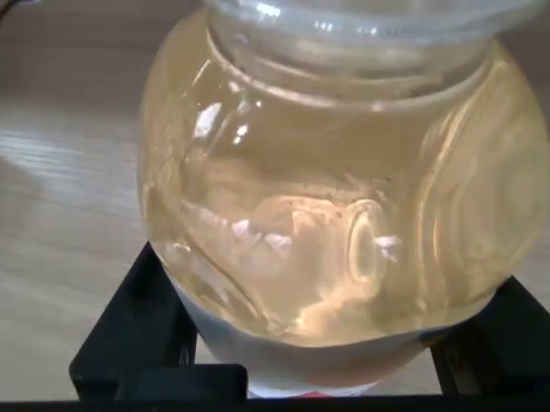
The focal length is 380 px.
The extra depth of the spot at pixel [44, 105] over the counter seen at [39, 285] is 5.1 cm.
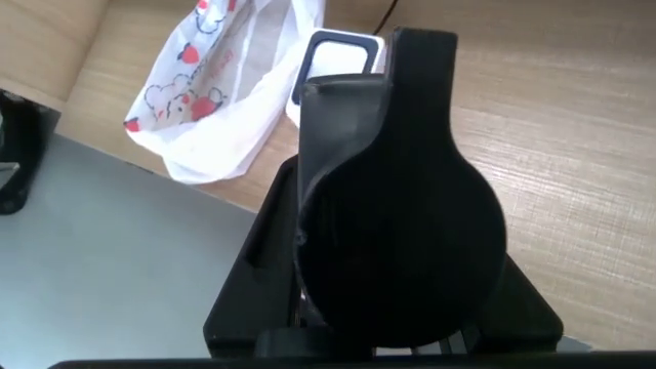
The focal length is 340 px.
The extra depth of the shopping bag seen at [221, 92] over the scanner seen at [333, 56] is 12.9 cm.
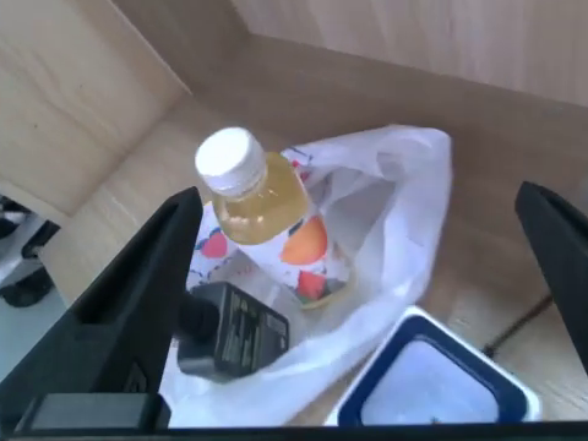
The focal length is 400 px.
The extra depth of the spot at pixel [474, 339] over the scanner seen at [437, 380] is 5.7 cm.
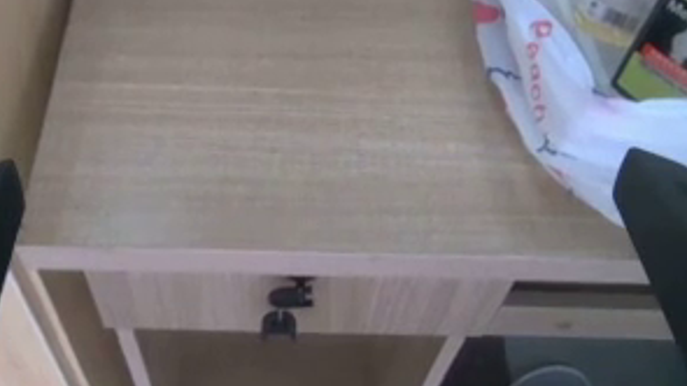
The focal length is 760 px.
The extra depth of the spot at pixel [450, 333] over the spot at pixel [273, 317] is 8.4 cm.
